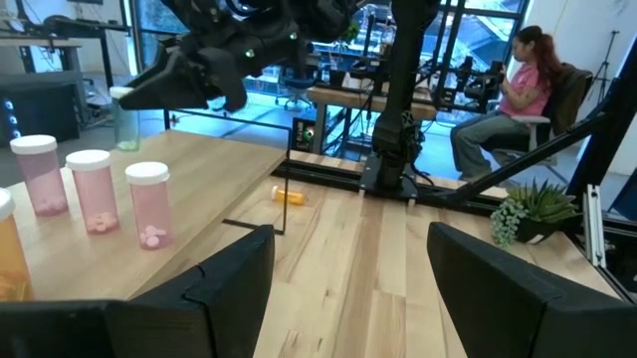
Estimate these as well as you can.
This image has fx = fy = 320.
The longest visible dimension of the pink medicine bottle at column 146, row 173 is 0.064 m.
